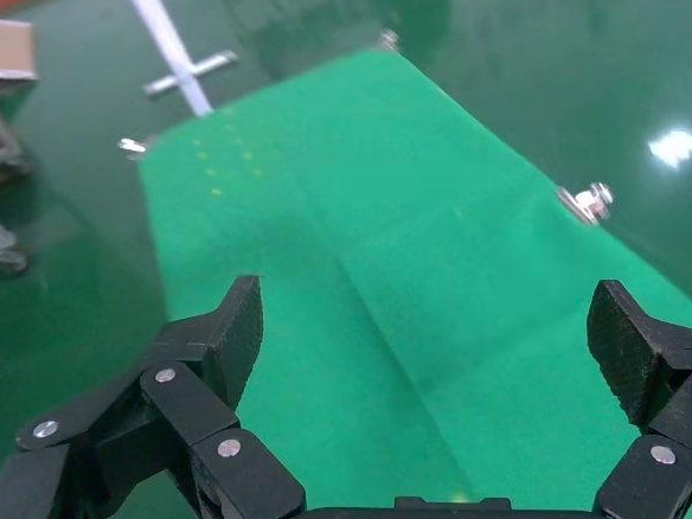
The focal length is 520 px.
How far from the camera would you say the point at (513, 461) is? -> Roughly 515 millimeters from the viewpoint.
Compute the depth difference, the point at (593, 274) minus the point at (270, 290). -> About -178 millimeters.
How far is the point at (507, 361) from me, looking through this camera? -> That's 585 millimeters.
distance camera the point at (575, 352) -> The depth is 561 millimeters.
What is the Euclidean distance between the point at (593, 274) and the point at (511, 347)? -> Around 142 millimeters.
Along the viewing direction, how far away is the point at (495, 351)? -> About 598 millimeters from the camera.
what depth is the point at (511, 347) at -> About 594 millimeters.
